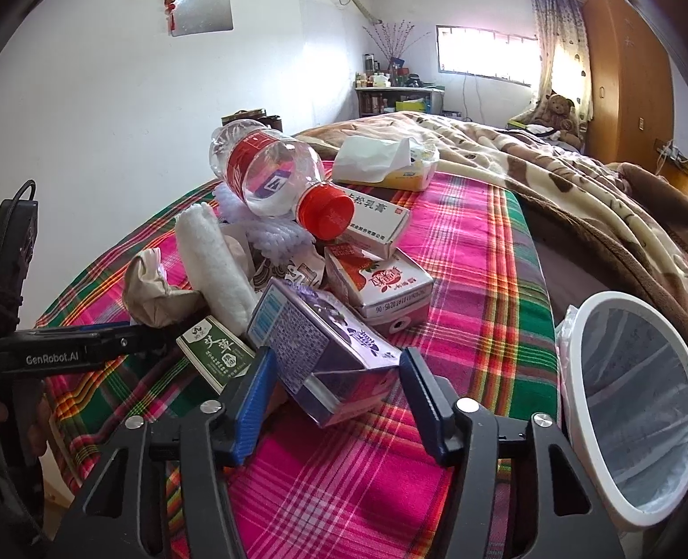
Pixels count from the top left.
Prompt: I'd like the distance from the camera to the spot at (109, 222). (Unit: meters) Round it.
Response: Roughly 0.87 meters

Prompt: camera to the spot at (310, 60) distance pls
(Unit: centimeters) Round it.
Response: Roughly 150 centimeters

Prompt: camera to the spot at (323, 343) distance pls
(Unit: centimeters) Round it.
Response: Roughly 11 centimeters

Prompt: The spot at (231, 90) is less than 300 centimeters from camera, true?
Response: Yes

